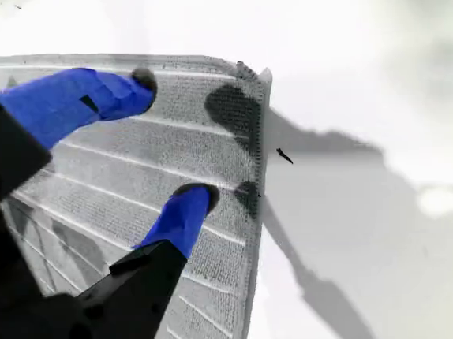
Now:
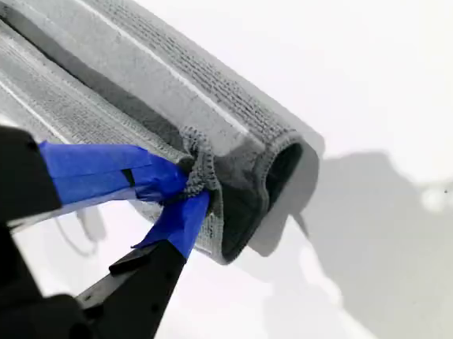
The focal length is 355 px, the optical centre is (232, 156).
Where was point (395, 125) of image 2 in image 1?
out of view
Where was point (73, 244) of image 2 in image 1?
out of view
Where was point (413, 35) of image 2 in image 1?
out of view
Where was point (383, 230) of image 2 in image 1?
out of view
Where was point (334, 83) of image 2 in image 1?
out of view
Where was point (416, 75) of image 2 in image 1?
out of view
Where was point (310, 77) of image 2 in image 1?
out of view
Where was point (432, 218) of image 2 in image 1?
out of view
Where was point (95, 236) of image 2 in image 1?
out of view
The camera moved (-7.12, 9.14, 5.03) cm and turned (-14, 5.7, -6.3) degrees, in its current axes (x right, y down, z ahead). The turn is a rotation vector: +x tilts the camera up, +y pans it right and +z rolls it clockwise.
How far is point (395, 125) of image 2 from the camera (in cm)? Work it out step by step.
In image 1: out of view, so can't triangulate
Estimated depth ≈ 13.8 cm
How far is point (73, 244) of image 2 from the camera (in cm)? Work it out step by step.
In image 1: out of view, so can't triangulate
Estimated depth ≈ 28.9 cm
